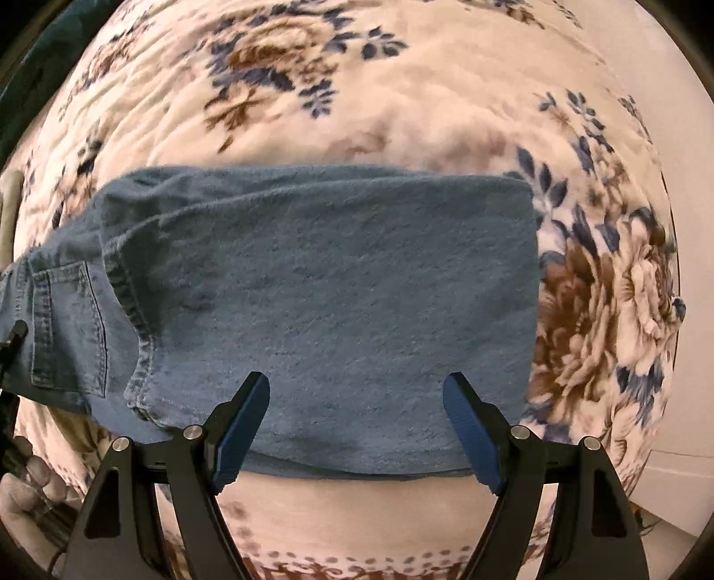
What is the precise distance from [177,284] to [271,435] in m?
0.112

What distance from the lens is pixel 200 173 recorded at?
14.7 centimetres

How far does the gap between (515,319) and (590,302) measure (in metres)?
0.084

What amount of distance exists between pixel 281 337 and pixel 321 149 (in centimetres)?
11.5

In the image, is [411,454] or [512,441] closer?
[512,441]

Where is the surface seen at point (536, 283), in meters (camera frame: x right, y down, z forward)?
(0.108, -0.012, 0.137)

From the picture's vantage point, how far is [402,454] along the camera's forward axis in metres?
0.143

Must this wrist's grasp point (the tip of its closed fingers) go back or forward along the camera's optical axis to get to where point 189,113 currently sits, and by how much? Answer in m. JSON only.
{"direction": "forward", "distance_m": 0.032}

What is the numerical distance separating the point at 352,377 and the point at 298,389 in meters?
0.032

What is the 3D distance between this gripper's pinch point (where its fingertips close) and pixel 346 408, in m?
0.029

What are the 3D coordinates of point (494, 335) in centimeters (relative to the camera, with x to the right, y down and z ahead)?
(8.0, 1.8, 14.1)

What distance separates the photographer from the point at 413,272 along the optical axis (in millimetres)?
142

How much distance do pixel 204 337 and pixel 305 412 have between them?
0.079 m

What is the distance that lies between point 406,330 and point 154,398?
177 millimetres

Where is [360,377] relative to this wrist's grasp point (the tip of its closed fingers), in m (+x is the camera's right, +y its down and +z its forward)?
(0.003, 0.004, 0.017)

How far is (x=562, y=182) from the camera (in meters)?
0.146

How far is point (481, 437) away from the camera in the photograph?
7.2 cm

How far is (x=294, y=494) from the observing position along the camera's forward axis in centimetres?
15.9

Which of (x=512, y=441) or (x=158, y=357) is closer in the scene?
(x=512, y=441)

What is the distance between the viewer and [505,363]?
141mm

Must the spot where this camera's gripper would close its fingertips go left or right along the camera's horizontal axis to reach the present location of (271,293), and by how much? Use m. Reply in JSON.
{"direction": "left", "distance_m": 0.047}

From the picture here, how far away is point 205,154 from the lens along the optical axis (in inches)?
6.29

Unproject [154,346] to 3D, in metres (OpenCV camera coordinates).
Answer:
(-0.142, 0.031, 0.157)

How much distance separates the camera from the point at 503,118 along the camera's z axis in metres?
0.148

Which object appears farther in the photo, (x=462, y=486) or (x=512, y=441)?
(x=462, y=486)
